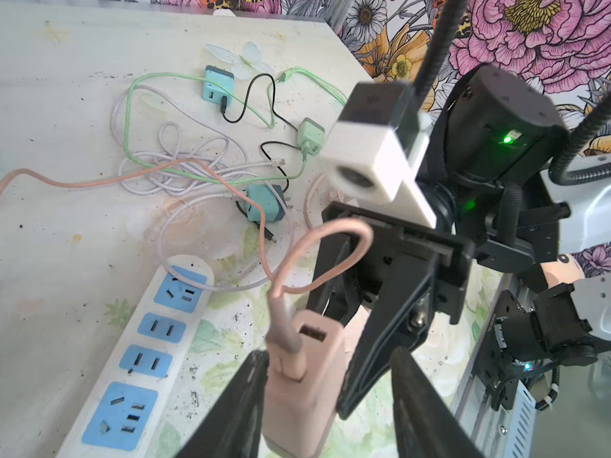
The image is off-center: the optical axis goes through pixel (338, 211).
where's the plug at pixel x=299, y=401 relative to the fingertips? xyz in centimeters, axes x right, y down, z forward

(-1.1, 1.7, 1.0)

Measured from the camera, what are the coordinates of the white power strip along x right, y down, z forward? Please use centimeters.

(-15.0, 14.8, 19.5)

